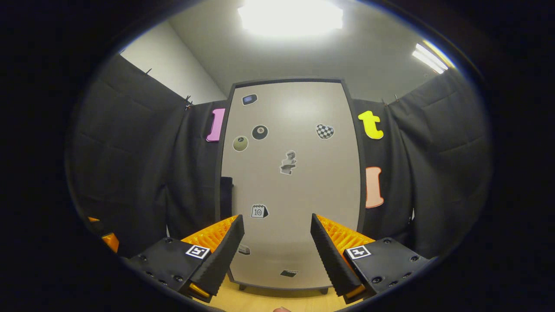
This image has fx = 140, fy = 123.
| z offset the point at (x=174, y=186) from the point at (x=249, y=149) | 16.0in |
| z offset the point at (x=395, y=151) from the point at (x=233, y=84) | 9.6in |
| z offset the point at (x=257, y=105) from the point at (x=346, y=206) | 4.0in |
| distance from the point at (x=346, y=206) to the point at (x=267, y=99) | 15.9in |
